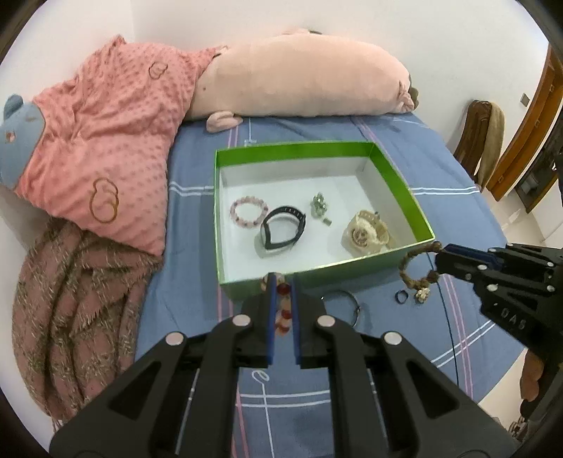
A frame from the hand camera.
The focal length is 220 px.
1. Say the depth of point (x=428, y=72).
Around 60.9 centimeters.
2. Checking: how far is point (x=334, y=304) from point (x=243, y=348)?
My estimate is 22.0 centimeters.
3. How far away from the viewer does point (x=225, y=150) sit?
Approximately 30.7 centimeters.
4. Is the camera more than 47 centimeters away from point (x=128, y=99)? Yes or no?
no
